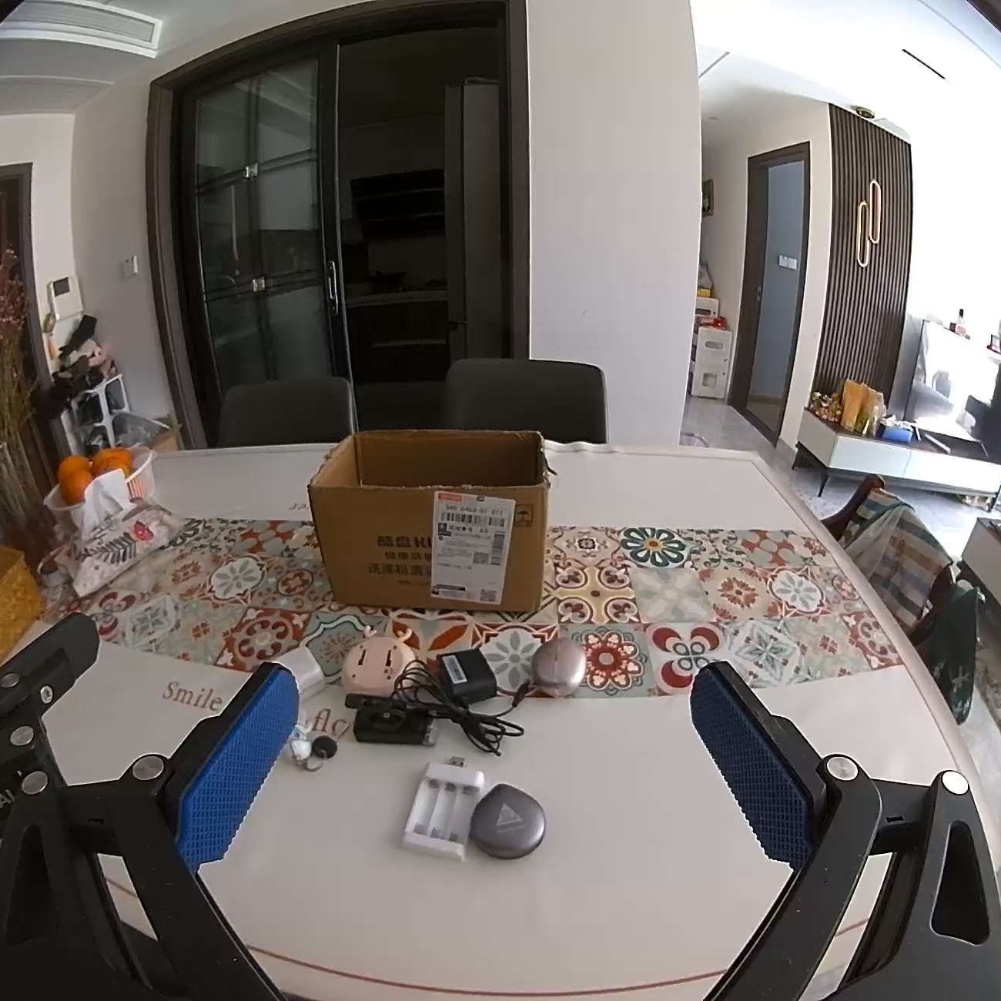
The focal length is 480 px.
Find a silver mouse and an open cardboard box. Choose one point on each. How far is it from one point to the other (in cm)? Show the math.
Silver mouse: at (559, 667), depth: about 41.4 cm
Open cardboard box: at (430, 520), depth: about 45.0 cm
Difference across the image: about 17.8 cm
Depth difference = 45.0 - 41.4 = 3.6 cm
Total distance = sqrt(difference across the image^2 + depth difference^2) = sqrt(17.8^2 + 3.6^2) = 18.2 cm
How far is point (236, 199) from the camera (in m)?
1.369
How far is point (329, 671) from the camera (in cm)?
44.3
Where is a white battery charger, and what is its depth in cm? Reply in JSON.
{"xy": [443, 807], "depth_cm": 32.0}
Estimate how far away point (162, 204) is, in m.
1.270
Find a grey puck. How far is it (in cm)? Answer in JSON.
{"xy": [507, 821], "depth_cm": 29.3}
